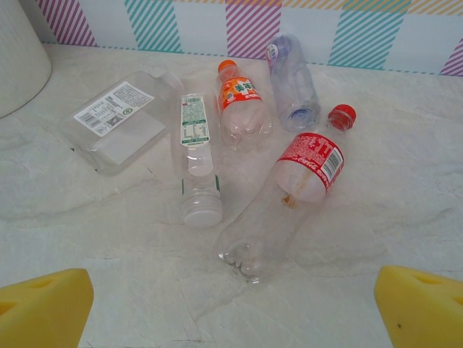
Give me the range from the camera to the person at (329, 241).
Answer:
I can't find the person in this picture.
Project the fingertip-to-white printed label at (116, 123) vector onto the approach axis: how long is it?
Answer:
10.2 inches
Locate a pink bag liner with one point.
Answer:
I don't see any pink bag liner in this image.
